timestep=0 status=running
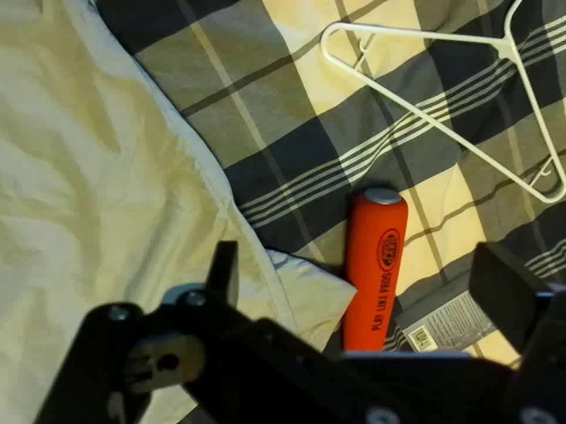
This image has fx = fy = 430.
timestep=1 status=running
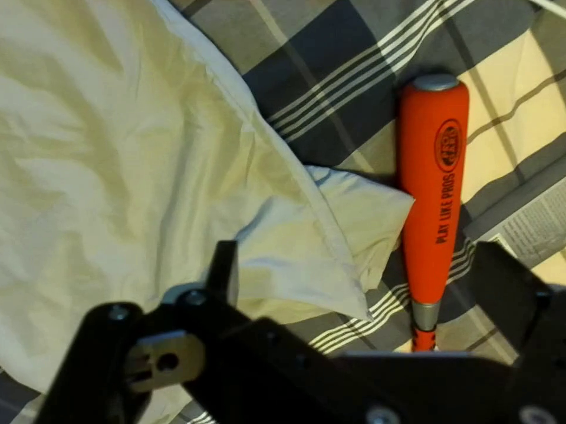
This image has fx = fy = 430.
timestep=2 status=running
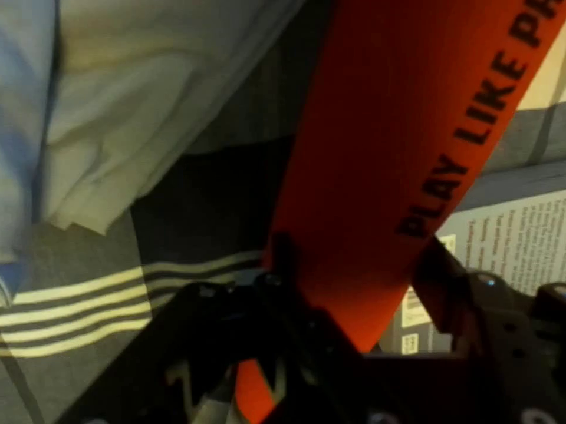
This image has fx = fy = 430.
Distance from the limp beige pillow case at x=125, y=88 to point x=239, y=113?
The distance is about 54 millimeters.

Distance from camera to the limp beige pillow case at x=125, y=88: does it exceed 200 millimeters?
No.

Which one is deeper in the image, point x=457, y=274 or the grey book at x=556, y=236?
The grey book at x=556, y=236 is deeper.

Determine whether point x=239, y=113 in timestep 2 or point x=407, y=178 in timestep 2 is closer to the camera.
That's point x=407, y=178 in timestep 2.

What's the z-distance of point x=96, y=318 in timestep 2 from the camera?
I'd estimate 229 millimeters.

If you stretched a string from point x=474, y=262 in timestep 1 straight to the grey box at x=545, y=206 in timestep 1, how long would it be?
approx 484 millimeters

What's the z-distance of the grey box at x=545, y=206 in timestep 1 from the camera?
About 565 millimeters from the camera.

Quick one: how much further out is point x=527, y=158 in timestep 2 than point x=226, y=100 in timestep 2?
Point x=527, y=158 in timestep 2 is farther by 74 millimeters.

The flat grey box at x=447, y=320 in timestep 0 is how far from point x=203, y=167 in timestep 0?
441 millimeters or so.

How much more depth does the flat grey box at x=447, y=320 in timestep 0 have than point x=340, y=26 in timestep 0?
By about 180 millimeters.

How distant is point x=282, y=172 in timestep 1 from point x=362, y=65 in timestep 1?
My estimate is 144 millimeters.

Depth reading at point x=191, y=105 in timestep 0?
Depth: 483 millimeters.

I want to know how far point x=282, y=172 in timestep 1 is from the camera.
That's 484 millimeters.

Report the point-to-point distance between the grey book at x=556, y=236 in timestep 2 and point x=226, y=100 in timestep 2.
Just about 195 millimeters.

